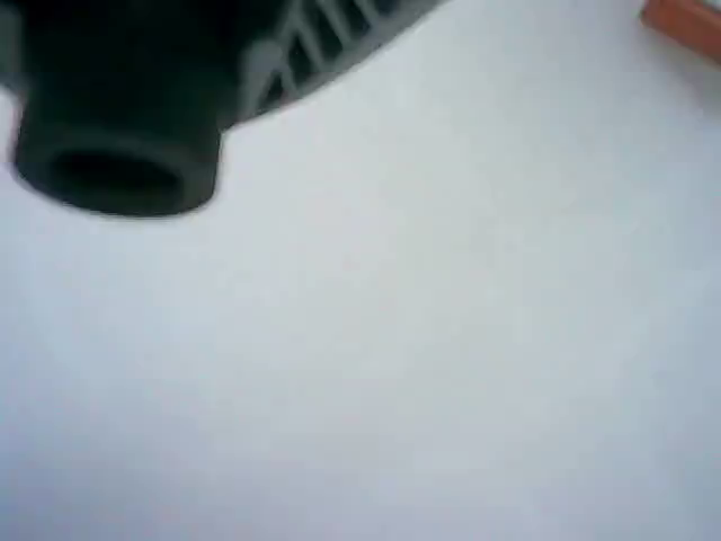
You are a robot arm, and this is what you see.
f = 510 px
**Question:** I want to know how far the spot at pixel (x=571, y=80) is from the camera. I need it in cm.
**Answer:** 20.3 centimeters

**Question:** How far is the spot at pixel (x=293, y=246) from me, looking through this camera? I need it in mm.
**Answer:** 209 millimeters

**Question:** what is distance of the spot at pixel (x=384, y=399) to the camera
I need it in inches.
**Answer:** 8.9 inches

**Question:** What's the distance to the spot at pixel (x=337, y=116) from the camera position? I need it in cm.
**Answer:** 19.9 centimeters

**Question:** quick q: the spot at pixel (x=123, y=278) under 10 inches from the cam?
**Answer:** yes

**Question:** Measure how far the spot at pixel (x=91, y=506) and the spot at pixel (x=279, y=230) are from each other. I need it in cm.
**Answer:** 15.0 centimeters

